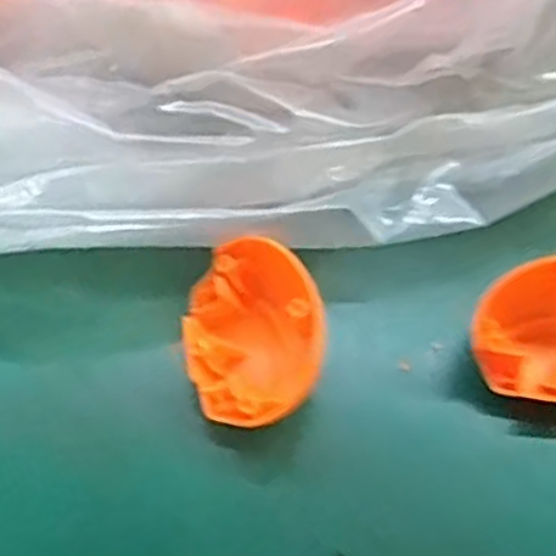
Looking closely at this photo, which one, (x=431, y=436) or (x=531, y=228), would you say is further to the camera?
(x=531, y=228)

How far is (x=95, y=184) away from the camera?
1.306 ft

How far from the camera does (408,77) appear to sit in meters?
0.406

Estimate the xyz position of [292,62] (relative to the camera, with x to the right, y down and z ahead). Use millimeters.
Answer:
(7, -102, 397)

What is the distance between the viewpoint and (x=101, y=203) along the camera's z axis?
1.312 feet

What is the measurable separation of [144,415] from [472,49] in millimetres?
240

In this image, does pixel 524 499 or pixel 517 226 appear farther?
pixel 517 226

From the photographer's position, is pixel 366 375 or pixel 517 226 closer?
pixel 366 375

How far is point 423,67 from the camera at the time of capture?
40.5 cm

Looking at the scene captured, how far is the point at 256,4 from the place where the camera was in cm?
40.6

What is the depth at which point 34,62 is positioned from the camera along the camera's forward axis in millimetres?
429

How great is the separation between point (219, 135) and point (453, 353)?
162mm

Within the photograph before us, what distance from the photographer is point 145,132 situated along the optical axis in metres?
0.393

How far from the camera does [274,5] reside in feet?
1.331

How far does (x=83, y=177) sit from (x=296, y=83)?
0.368ft

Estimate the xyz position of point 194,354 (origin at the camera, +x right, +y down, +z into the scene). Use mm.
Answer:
(-41, 38, 398)

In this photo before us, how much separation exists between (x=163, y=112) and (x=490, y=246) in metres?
0.193

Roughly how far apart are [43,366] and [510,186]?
0.845 ft

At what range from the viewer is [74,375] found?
41.7 cm

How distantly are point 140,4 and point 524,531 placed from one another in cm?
31.7

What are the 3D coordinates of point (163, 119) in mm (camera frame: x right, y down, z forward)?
(-55, -75, 394)
